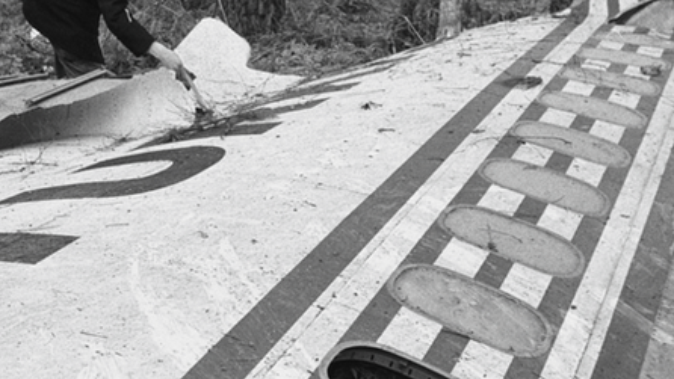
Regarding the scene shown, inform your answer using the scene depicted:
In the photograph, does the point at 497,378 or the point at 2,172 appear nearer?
the point at 497,378

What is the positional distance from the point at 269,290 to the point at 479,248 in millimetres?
884

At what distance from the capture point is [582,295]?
3017mm

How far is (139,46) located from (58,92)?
62 cm

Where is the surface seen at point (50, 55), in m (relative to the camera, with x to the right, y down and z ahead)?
(-2.36, -1.11, 6.75)

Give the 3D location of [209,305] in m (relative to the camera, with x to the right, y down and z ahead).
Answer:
(-0.39, 0.35, 2.55)

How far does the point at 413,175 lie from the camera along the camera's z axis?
11.8 ft

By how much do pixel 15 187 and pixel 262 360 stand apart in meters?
2.19

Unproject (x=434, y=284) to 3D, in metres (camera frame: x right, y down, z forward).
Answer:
(0.32, 0.32, 2.90)

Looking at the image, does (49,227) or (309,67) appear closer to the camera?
(49,227)

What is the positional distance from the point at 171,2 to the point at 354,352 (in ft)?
21.2

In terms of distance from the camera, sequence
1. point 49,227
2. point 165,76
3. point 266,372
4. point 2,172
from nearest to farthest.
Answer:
point 266,372 < point 49,227 < point 2,172 < point 165,76

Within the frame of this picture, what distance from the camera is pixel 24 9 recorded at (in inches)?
207

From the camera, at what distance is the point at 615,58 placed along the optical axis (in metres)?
5.58

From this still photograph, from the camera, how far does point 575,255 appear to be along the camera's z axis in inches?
128

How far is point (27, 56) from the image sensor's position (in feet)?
21.9

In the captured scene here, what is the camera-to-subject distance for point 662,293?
127 inches

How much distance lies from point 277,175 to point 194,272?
891mm

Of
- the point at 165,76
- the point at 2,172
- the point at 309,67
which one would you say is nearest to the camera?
the point at 2,172

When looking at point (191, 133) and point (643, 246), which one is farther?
point (191, 133)

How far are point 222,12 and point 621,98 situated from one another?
439cm

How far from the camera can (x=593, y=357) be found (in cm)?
274

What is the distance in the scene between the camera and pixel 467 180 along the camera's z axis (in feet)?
12.0
